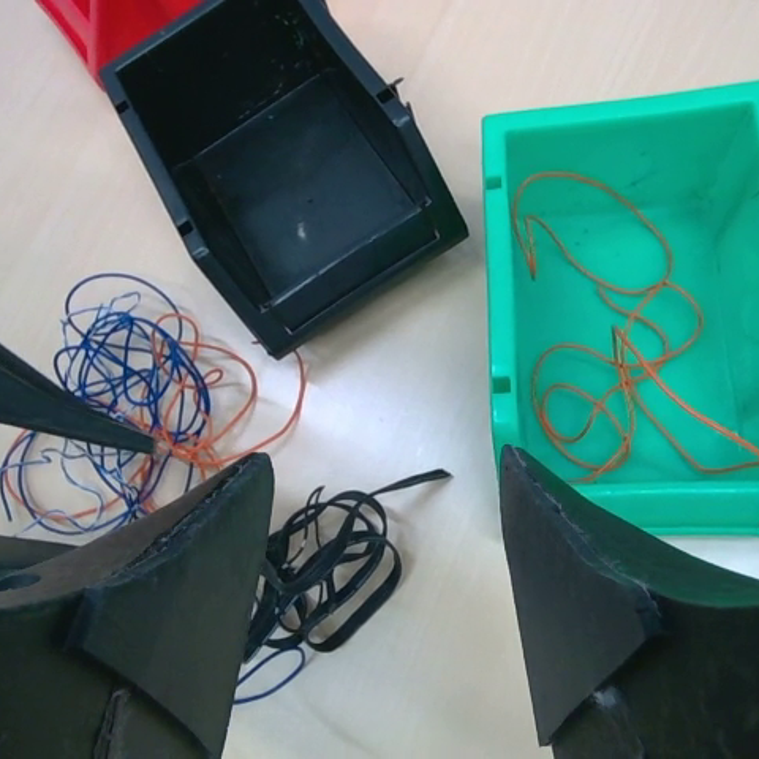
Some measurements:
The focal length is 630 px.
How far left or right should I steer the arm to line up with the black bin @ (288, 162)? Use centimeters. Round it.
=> 7cm to the left
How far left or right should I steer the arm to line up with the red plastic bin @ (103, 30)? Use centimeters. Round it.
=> 18cm to the left
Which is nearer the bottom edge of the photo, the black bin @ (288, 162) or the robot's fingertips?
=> the robot's fingertips
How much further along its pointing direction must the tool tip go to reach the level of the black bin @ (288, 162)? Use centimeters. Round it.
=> roughly 27cm
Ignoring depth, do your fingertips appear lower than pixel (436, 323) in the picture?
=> yes
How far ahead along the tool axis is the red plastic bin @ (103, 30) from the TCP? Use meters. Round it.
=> roughly 0.32m
